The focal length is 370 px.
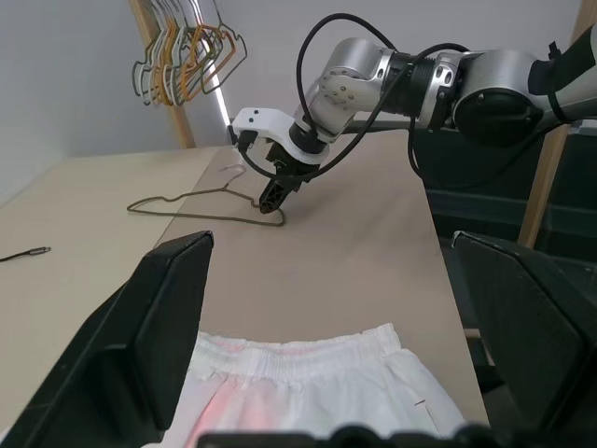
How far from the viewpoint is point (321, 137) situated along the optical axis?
440mm

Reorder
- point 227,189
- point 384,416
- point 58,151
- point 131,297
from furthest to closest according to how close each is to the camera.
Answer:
point 58,151 → point 227,189 → point 384,416 → point 131,297

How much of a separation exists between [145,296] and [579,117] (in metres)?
0.367

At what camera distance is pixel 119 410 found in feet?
0.210

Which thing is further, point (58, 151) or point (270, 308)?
point (58, 151)

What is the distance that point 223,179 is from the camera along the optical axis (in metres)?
0.683

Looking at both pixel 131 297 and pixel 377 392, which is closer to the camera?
pixel 131 297

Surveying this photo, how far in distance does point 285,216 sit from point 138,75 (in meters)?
0.451

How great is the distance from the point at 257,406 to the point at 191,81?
0.632m

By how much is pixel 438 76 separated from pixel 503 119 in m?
0.070

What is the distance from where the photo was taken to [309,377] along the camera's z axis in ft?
1.038

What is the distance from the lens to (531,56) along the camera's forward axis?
1.054 ft

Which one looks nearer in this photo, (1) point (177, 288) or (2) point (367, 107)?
(1) point (177, 288)

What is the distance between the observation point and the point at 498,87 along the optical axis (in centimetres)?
31.0

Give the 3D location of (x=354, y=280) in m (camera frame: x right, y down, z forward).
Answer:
(0.062, 0.063, 0.413)

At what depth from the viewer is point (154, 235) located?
0.560 meters

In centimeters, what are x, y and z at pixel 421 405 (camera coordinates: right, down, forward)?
(9.5, 14.1, 28.2)

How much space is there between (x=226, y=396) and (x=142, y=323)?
0.934 feet

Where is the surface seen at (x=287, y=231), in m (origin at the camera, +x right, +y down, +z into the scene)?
(-0.015, 0.010, 0.509)

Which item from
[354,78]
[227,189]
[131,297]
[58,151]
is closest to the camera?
[131,297]

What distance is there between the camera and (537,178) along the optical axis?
29.75 inches

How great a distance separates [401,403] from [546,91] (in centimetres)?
28.6

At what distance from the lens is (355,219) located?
504 mm
